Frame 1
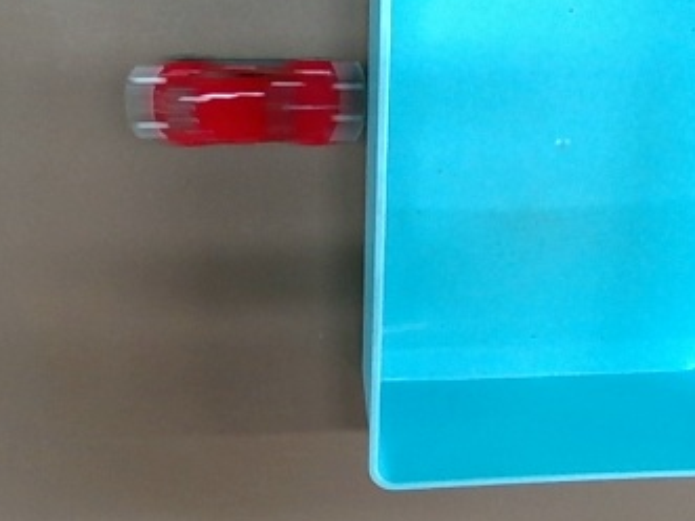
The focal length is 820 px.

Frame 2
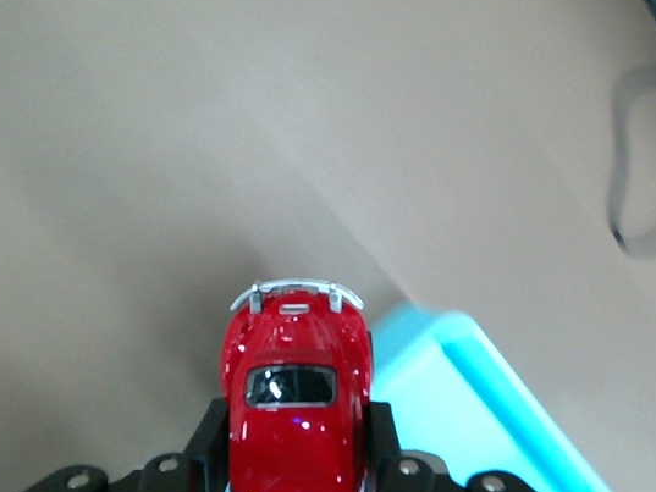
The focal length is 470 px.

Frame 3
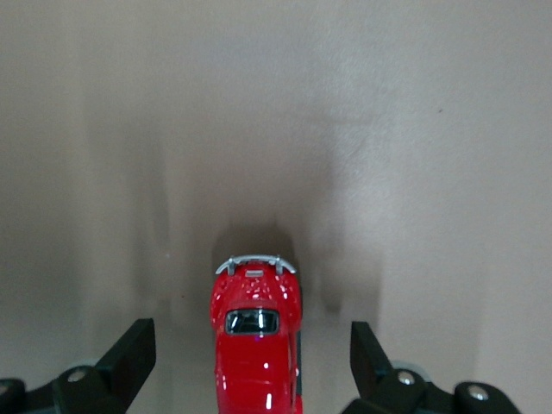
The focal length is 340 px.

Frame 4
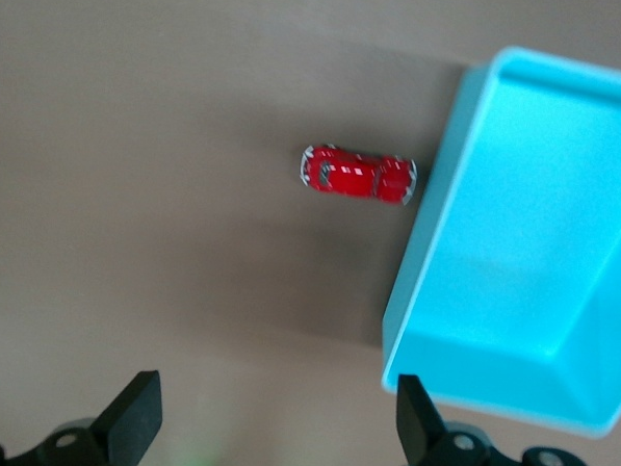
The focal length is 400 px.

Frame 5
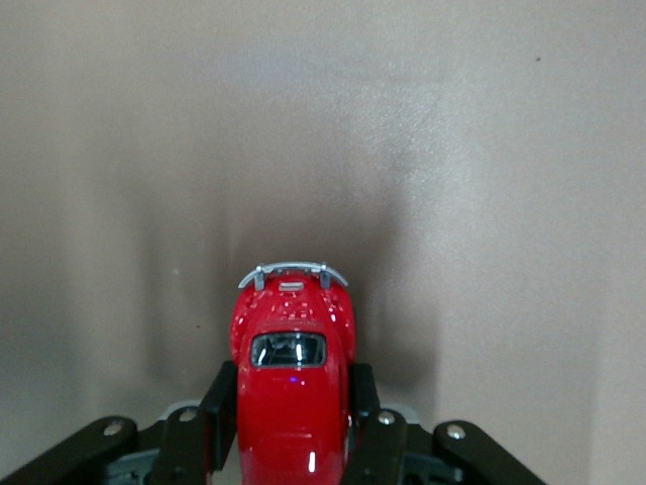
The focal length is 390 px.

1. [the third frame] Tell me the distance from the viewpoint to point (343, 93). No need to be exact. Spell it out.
Seven inches
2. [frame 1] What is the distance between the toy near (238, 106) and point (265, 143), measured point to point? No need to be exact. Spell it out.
Two inches
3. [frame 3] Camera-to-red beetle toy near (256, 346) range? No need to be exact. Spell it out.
Six inches
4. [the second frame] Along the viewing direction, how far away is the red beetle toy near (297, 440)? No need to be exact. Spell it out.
Five inches
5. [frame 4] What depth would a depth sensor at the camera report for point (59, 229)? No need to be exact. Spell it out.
Eighteen inches
